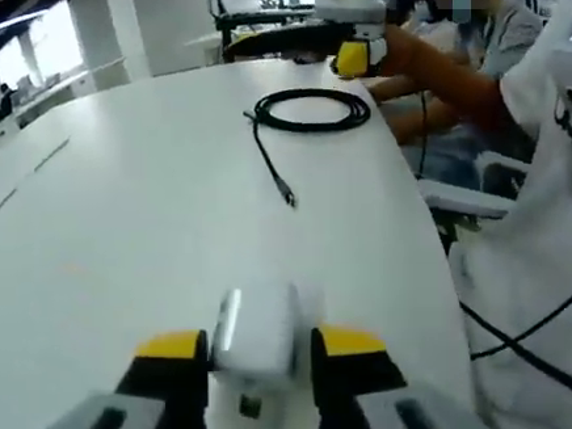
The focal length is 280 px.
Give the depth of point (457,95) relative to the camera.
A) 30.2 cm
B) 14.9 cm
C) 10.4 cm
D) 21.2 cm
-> A) 30.2 cm
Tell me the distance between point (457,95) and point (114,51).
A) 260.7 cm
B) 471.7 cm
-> B) 471.7 cm
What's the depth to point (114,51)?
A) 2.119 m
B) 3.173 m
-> B) 3.173 m
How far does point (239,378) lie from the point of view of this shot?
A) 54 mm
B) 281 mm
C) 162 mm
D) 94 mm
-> D) 94 mm
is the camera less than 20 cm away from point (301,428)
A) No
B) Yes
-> B) Yes
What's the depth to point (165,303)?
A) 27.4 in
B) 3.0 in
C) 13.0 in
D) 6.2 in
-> D) 6.2 in
